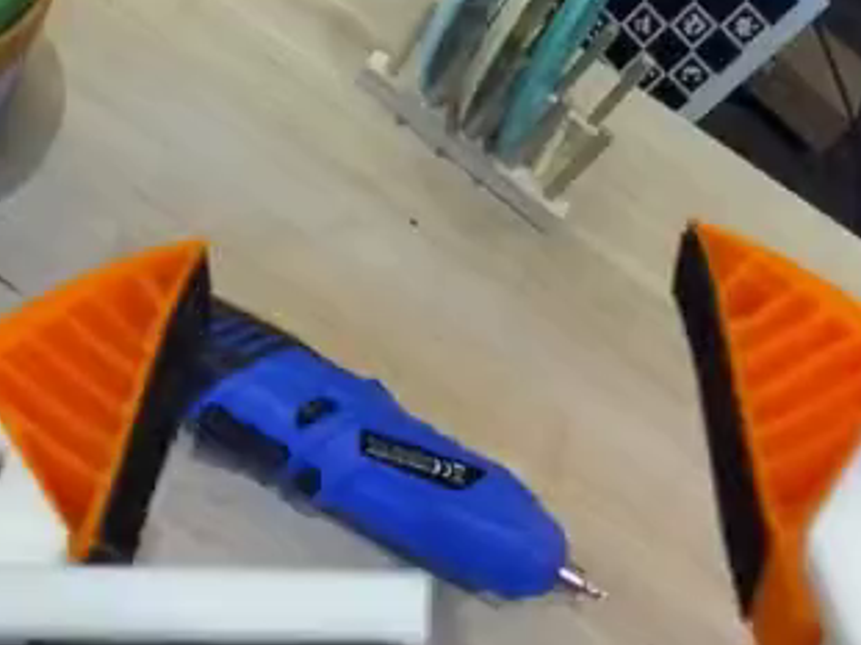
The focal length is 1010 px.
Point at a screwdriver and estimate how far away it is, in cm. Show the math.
Location: (308, 422)
Endpoints: (361, 533), (422, 425)
Apparent size = √((422 - 361)² + (533 - 425)²) = 124 px
Physical size ≈ 4.6 cm
Depth = focal length · physical size / apparent size = 1010 · 4.6 / 124 = 37.5 cm
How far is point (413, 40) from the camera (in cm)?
52.2
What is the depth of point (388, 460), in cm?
37.2
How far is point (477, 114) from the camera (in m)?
0.492
